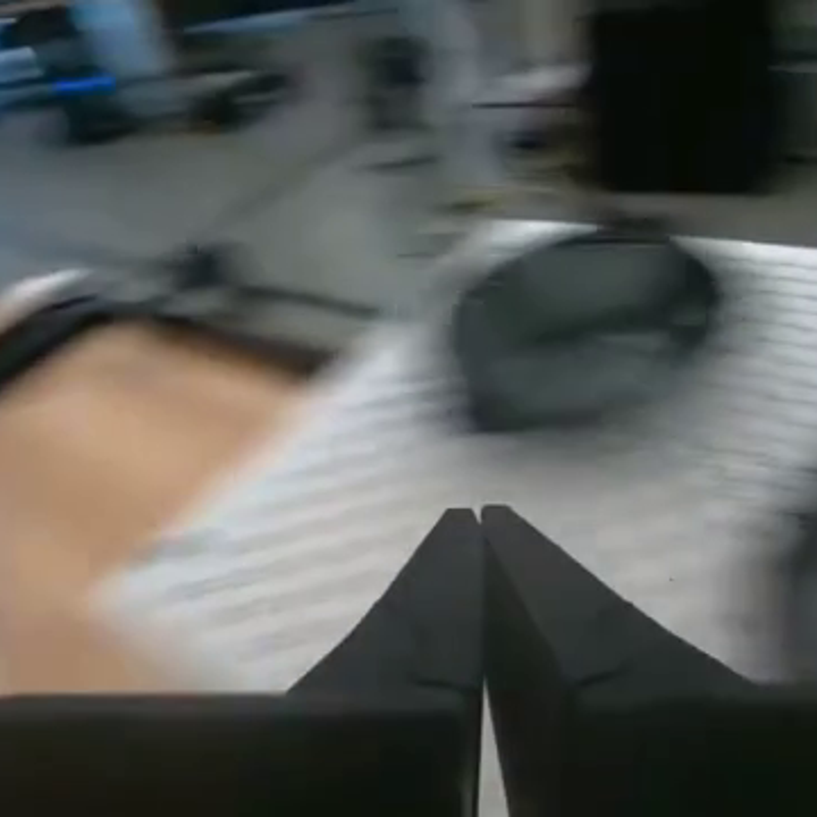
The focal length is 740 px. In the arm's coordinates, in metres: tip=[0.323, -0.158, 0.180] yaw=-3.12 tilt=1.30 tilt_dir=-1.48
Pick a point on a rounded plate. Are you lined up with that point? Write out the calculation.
Rounded plate: pixel (582, 330)
Spot straight below the gripper: (535, 727)
Gap right in the picture: about 0.030 m
Gap up in the picture: about 0.103 m
Picture right, in the arm's axes = (cos(yaw), sin(yaw)) = (cos(-3.12), sin(-3.12)) = (-1.000, -0.022)
Picture up, in the arm's axes = (-sin(yaw), cos(yaw)) = (0.022, -1.000)
Move = gap right * picture right + gap up * picture up = 0.030 * (-1.000, -0.022) + 0.103 * (0.022, -1.000) = (-0.028, -0.104) m
New position = tip + move = (0.323, -0.158) + (-0.028, -0.104) = (0.295, -0.262) m
Length of the move = sqrt((-0.028)^2 + (-0.104)^2) = 0.108 m
Lined up (within 0.02 m)? 0.108 >= 0.02, so no
